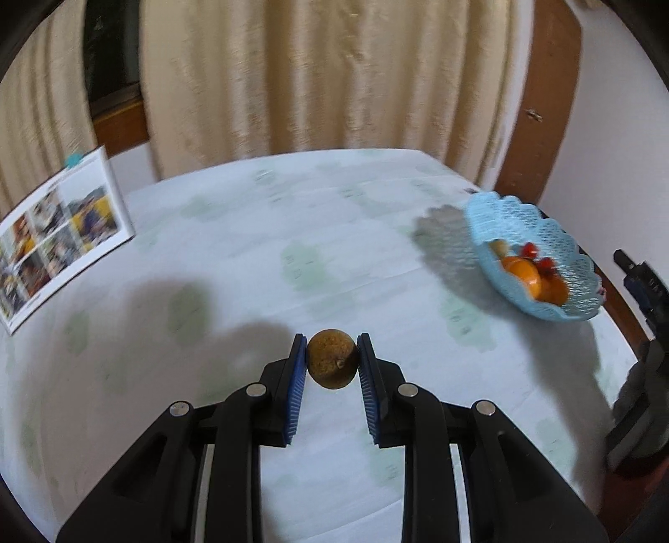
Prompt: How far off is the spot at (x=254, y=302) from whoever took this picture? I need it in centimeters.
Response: about 22.1 cm

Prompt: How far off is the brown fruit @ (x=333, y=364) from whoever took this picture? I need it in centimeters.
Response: about 10.7 cm

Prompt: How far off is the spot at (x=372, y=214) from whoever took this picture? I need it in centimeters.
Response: about 32.5 cm

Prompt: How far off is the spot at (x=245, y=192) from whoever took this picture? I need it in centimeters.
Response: about 35.0 cm

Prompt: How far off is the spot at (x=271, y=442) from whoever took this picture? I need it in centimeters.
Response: about 6.4 cm

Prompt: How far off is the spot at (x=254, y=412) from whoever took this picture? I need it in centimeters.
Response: about 6.9 cm

